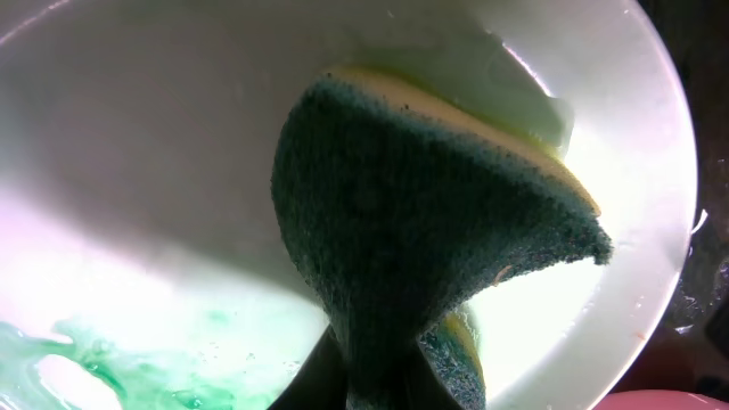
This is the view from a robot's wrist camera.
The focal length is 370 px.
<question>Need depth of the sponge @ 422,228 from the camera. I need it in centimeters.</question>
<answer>7.5 cm</answer>
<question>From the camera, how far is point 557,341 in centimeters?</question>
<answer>13.0 cm</answer>
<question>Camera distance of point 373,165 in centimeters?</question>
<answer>7.4 cm</answer>
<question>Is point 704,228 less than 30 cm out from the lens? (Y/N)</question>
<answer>Y</answer>
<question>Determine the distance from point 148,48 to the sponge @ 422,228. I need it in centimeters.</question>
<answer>6.3 cm</answer>
